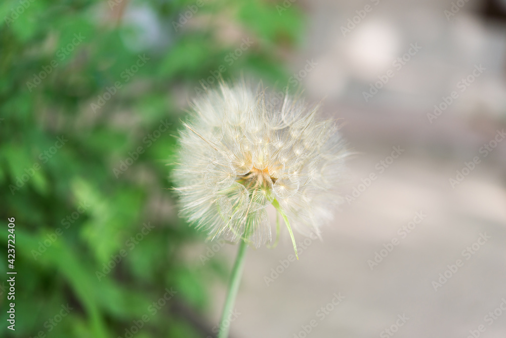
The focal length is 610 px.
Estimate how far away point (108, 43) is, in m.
0.432
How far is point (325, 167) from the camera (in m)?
0.315
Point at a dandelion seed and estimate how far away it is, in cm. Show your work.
Location: (257, 165)
Edge pixels: (179, 156), (340, 175)
Apparent span = √((340 − 179)² + (175 − 156)²) = 162 px
Actual span ≈ 8.0 cm
Depth = focal length × actual span ÷ apparent span = 610 × 8.0 ÷ 162 = 30.1 cm
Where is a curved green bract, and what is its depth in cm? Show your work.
Location: (287, 224)
Edge pixels: (275, 199), (298, 259)
Apparent span = √((298 − 275)² + (259 − 199)²) = 64 px
Actual span ≈ 2.9 cm
Depth = focal length × actual span ÷ apparent span = 610 × 2.9 ÷ 64 = 27.6 cm
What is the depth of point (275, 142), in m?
0.295
